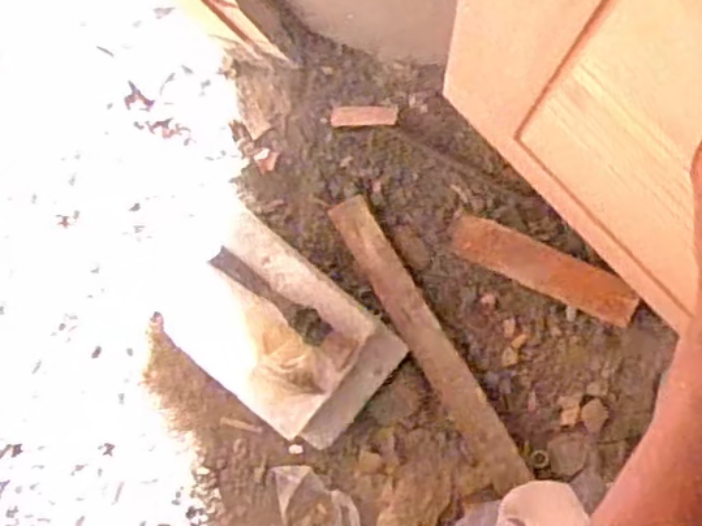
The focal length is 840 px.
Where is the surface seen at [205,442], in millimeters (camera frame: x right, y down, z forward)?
(-221, 271, 1273)

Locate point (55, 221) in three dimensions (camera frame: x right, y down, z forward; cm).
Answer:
(-46.7, -6.5, 133.2)

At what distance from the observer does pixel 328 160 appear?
1.24 meters

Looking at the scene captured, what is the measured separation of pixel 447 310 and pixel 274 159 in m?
0.34

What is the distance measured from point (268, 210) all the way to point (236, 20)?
0.33m

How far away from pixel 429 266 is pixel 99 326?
1.664ft

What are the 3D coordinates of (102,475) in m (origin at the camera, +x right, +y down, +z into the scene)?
(-0.370, 0.317, 1.254)

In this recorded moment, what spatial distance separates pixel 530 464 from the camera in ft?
3.94

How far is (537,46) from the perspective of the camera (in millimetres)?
717

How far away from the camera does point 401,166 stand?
4.038 ft

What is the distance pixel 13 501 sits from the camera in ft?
3.92

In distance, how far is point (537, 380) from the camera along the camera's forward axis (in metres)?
1.22

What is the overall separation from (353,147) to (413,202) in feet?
0.39

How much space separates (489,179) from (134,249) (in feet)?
1.79

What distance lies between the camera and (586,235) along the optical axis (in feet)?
3.51

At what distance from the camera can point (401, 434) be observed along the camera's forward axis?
1289 mm

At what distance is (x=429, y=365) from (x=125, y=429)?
0.48m

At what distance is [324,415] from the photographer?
1.22 m

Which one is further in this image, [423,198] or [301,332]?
[423,198]
